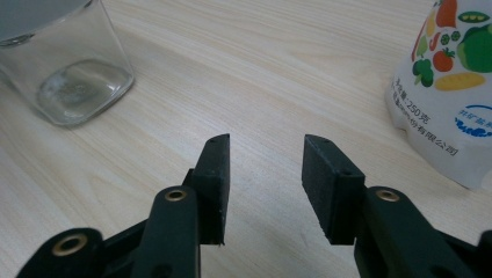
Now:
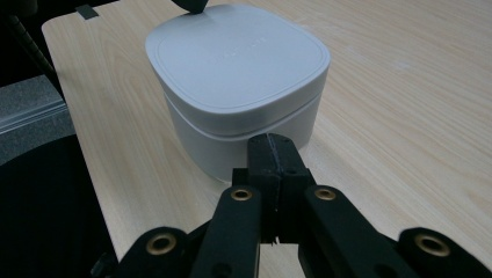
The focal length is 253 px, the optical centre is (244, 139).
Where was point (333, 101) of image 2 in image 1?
[175, 16]
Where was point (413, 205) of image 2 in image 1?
[246, 71]
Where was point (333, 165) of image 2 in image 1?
[174, 61]
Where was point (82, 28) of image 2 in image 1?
out of view
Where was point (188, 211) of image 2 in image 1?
[17, 135]
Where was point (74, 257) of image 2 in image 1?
out of view
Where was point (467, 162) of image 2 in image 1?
[291, 32]
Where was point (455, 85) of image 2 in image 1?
out of view
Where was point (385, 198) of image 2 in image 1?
[222, 73]
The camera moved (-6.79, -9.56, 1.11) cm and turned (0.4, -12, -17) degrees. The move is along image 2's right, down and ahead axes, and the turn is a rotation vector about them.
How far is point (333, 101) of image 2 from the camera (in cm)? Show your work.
Match in image 1: (175, 16)
Lens distortion: small
Corrected for the turn = (175, 16) rotated by (-0.4, 12, 17) degrees = (266, 14)
Shift in y = 14 - 101 = -87 px
Pixels from centre = 14 - 139 = -125 px
Depth = (focal length * move down - pixels from centre * move ahead) / shift = (253 * (-9.56) - (-125) * 1.11) / (-87) = (-2418.68 - (-138.75)) / (-87) = -2279.93 / (-87) = 26.2 cm
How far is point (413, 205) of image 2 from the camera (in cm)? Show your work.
Match in image 1: (246, 71)
Lens distortion: small
Corrected for the turn = (246, 71) rotated by (-0.4, 12, 17) degrees = (319, 82)
Shift in y = 82 - 205 = -123 px
Pixels from centre = 82 - 139 = -57 px
Depth = (focal length * move down - pixels from centre * move ahead) / shift = (253 * (-9.56) - (-57) * 1.11) / (-123) = (-2418.68 - (-63.27)) / (-123) = -2355.41 / (-123) = 19.1 cm
